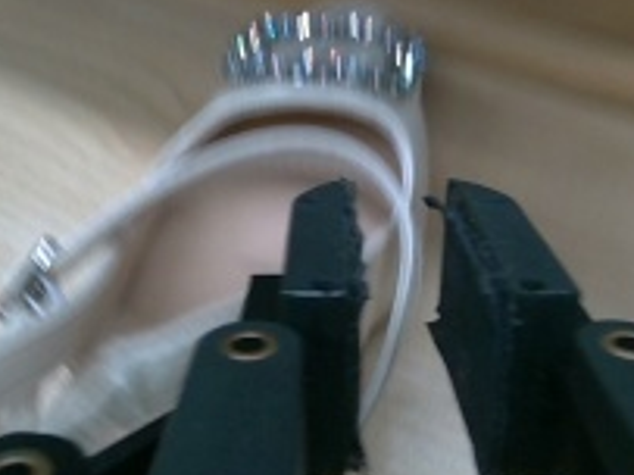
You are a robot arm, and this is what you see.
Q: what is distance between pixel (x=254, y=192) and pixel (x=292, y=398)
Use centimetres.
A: 15.2 cm
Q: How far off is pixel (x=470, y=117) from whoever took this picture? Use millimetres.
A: 228 mm
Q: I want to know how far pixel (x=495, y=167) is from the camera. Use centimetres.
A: 21.4 cm
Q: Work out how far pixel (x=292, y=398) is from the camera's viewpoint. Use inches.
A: 2.5 in
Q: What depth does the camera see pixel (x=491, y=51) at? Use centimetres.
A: 24.1 cm
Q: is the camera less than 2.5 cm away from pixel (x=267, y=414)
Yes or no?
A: no
